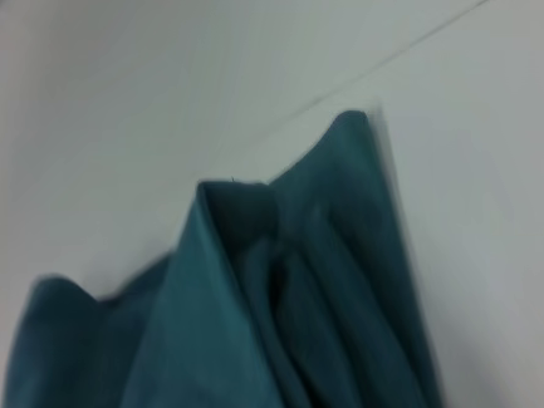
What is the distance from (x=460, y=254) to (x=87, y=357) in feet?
0.723

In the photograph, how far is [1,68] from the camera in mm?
967

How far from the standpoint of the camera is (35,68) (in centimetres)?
86.6

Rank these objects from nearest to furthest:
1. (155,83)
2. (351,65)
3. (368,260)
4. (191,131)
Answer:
(368,260) → (351,65) → (191,131) → (155,83)

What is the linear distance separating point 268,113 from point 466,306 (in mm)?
209

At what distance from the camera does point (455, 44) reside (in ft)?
1.240

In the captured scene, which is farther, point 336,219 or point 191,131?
point 191,131

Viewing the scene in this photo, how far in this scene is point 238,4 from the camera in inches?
22.33

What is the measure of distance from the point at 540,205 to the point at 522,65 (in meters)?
0.072

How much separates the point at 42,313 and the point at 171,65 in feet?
0.791

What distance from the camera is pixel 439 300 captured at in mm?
321

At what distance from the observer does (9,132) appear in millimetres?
837

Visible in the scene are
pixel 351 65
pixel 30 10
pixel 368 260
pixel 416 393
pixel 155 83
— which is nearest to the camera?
pixel 416 393

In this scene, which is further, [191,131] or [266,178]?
[191,131]

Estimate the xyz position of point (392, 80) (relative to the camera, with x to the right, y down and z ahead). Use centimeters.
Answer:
(6.3, -6.5, 40.1)

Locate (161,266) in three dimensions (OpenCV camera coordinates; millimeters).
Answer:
(-71, 40, 486)

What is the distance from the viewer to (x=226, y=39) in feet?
1.829

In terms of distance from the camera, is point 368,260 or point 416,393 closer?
point 416,393

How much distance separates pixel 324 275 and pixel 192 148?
8.09 inches

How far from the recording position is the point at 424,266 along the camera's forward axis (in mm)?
334

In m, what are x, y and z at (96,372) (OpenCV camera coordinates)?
(-0.096, 0.092, 0.417)

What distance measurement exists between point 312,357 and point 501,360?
0.245 ft

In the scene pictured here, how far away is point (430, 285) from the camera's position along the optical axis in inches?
12.91
